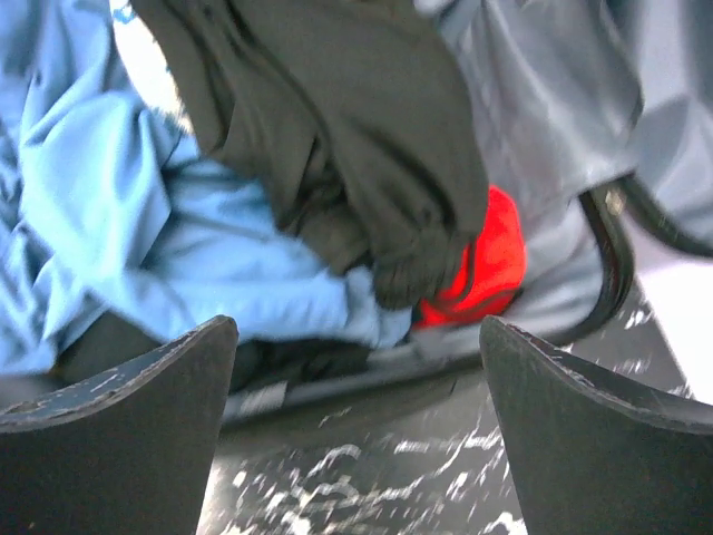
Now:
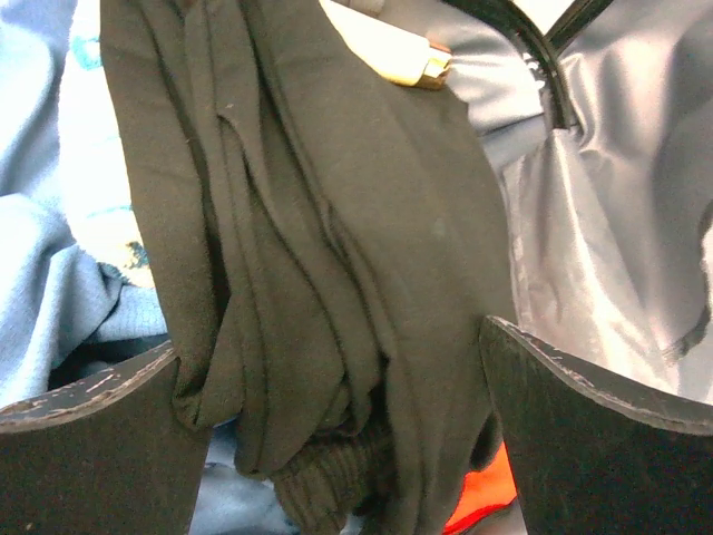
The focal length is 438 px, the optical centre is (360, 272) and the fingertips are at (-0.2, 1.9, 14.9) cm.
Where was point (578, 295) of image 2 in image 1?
[533, 108]
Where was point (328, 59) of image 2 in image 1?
out of view
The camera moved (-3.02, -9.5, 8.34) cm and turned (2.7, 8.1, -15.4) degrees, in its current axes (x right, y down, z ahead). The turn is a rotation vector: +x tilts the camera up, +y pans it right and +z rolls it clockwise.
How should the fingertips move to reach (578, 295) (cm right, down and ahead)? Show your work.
Same point in image 1: (533, 108)
Lens distortion: small
Corrected for the turn = (533, 108) rotated by (-2.7, -8.1, 15.4) degrees = (495, 179)
Disparity in y = 179 − 295 = -116 px
Pixels from centre = 179 − 272 = -93 px
Depth = (focal length × move down − pixels from centre × move ahead) ÷ disparity = (438 × (-9.5) − (-93) × 8.34) ÷ (-116) = (-4161 − (-775.62)) ÷ (-116) = -3385.38 ÷ (-116) = 29.2 cm
Right of the camera = (x − centre x) × depth ÷ focal length = (578 − 360) × 29.2 ÷ 438 = 14.5 cm
Down from the camera = (y − centre y) × depth ÷ focal length = (295 − 272) × 29.2 ÷ 438 = 1.5 cm
From the fingertips = (right, down, depth) − fingertips = (14.5, 1.5, 29.2) − (-0.2, 1.9, 14.9) = (14.7, -0.4, 14.3) cm
Between the fingers? no
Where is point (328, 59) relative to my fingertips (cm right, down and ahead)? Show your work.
Same point in image 1: out of view, so can't triangulate
Estimated depth ≈ 15.0 cm
Right of the camera = (x − centre x) × depth ÷ focal length = (328 − 360) × 15.0 ÷ 438 = -1.1 cm
Down from the camera = (y − centre y) × depth ÷ focal length = (59 − 272) × 15.0 ÷ 438 = -7.3 cm
From the fingertips = (right, down, depth) − fingertips = (-1.1, -7.3, 15.0) − (-0.2, 1.9, 14.9) = (-0.9, -9.2, 0.1) cm
Between the fingers? no
